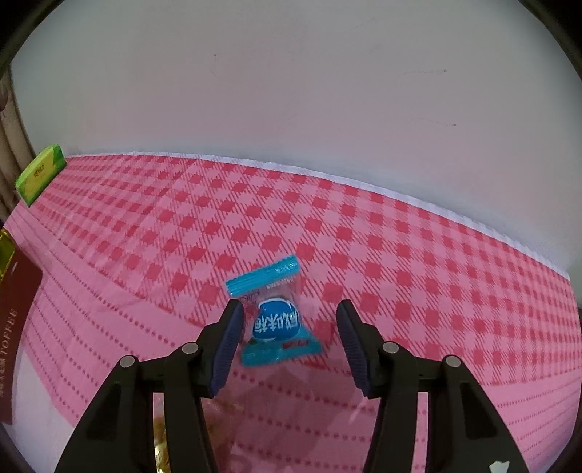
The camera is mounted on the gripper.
Q: What is the distance between point column 481, row 214 and point column 146, row 295, measured point to point? Use cm.
A: 32.9
Q: What's the depth to point column 481, row 214? Use cm.
A: 18.2
Q: How far back from the lens is point column 146, row 295? Use cm.
A: 13.3
Q: Work out which of point column 373, row 427 and point column 199, row 62 is closer to the camera.
A: point column 373, row 427
